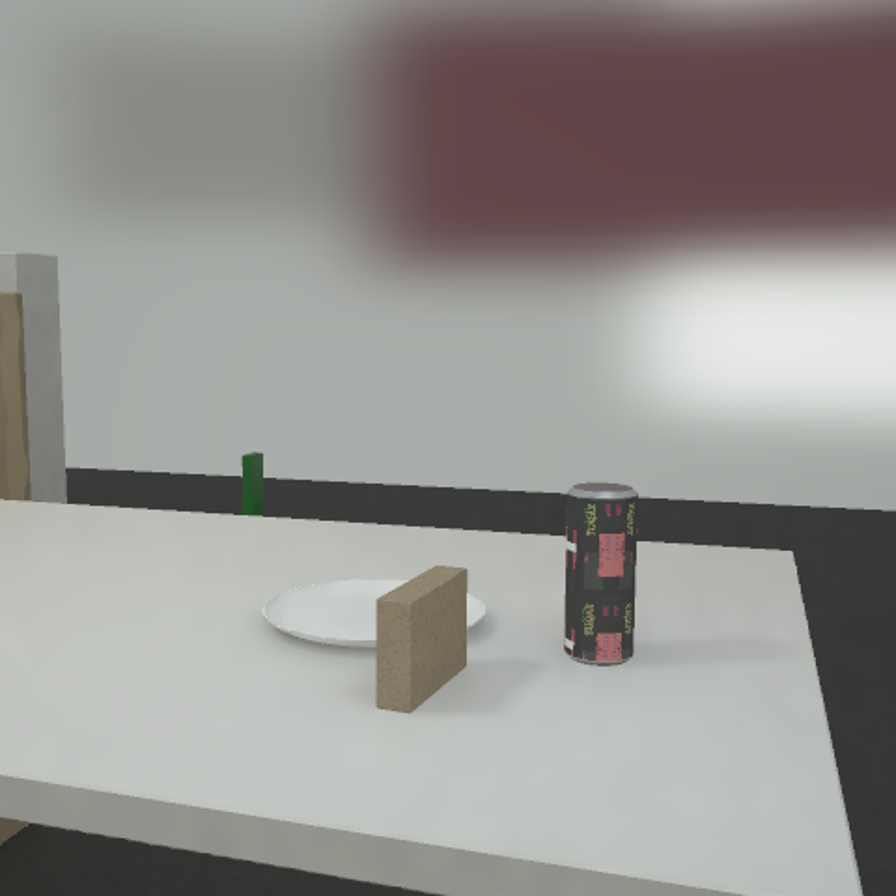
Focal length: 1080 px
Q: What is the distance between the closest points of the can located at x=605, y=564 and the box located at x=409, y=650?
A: 81 mm
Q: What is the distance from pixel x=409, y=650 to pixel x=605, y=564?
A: 180 mm
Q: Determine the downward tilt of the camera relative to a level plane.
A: 7 deg
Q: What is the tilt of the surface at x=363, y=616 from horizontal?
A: 0 deg
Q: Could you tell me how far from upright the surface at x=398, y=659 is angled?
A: 0 deg
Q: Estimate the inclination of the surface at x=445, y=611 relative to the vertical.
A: 0 deg
